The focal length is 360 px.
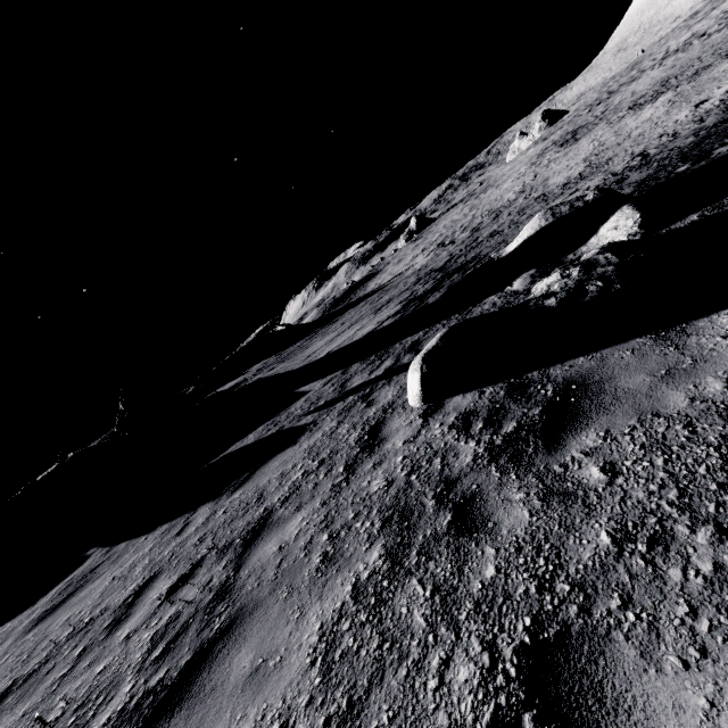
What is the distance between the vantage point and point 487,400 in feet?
14.8

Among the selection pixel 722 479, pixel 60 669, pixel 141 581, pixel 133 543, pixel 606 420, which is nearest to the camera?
pixel 722 479

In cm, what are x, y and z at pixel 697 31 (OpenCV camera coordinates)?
(4595, -4579, 5009)

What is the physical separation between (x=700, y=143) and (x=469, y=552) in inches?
649

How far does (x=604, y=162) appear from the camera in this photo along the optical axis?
74.5 feet

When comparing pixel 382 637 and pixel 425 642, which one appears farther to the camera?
pixel 382 637

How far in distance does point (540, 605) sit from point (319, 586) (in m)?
1.93

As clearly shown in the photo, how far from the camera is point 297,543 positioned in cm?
407

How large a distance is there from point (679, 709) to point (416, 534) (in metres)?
1.87

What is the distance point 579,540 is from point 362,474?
2743 mm

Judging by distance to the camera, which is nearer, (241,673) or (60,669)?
(241,673)

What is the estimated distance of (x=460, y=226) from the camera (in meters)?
49.1

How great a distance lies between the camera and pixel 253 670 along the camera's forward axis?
2.83 metres

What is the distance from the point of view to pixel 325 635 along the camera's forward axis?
8.93 ft

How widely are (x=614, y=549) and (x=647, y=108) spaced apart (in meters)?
39.5

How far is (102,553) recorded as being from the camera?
8.27 m

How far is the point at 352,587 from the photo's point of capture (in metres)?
3.00

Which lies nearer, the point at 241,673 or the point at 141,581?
the point at 241,673

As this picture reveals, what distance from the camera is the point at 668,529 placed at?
204cm

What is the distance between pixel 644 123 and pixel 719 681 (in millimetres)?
34051

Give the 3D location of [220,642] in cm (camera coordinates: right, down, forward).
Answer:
(-132, 256, 335)

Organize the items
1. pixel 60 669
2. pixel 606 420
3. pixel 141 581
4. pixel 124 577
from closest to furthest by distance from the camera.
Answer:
pixel 606 420, pixel 60 669, pixel 141 581, pixel 124 577

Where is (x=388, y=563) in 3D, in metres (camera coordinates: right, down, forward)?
(0.20, 1.65, 3.01)
